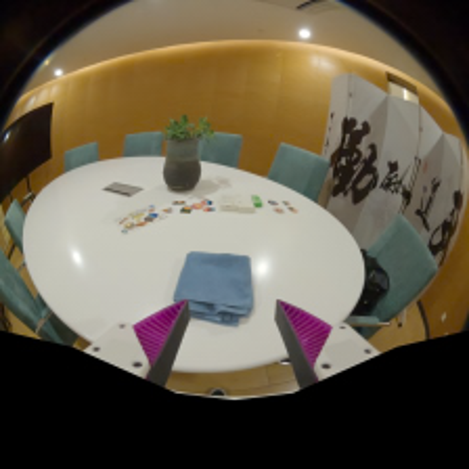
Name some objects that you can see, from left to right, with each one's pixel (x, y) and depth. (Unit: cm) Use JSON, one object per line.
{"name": "gray notebook", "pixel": [118, 187], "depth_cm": 91.3}
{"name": "teal chair", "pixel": [135, 145], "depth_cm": 165.0}
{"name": "dark gray vase", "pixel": [183, 166], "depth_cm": 82.1}
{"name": "green plant", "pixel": [185, 128], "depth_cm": 72.1}
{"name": "folded blue cloth", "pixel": [216, 287], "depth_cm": 43.1}
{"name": "teal chair", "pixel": [222, 147], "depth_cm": 164.7}
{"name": "teal chair", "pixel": [296, 168], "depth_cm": 138.6}
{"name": "black backpack", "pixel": [375, 279], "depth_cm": 67.5}

